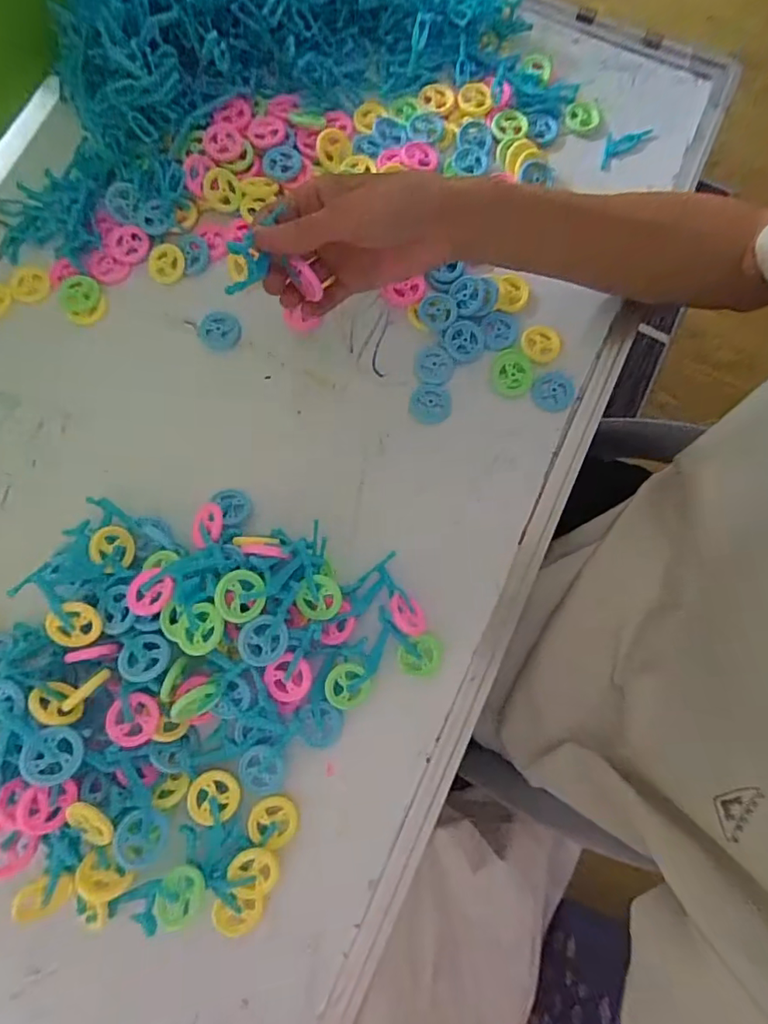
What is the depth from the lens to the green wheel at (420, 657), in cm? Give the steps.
Opposite edges: (398, 655), (442, 655)
Physical size across the view ≈ 2.9 cm
Size in pixels = 442 − 398 = 44 px
Focal length ≈ 520 px
Distance from the camera = focal length × physical size ÷ size in pixels = 520 × 2.9 ÷ 44 = 34.3 cm
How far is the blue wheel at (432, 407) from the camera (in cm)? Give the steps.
Opposite edges: (408, 404), (452, 404)
Physical size across the view ≈ 3.2 cm
Size in pixels = 452 − 408 = 44 px
Distance from the camera = focal length × physical size ÷ size in pixels = 520 × 3.2 ÷ 44 = 37.8 cm
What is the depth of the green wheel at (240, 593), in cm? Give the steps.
Opposite edges: (240, 569), (240, 624)
Physical size across the view ≈ 3.2 cm
Size in pixels = 624 − 569 = 55 px
Distance from the camera = focal length × physical size ÷ size in pixels = 520 × 3.2 ÷ 55 = 30.3 cm
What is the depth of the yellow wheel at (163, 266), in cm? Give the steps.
Opposite edges: (166, 242), (166, 285)
Physical size across the view ≈ 3.3 cm
Size in pixels = 285 − 242 = 43 px
Distance from the camera = focal length × physical size ÷ size in pixels = 520 × 3.3 ÷ 43 = 39.9 cm
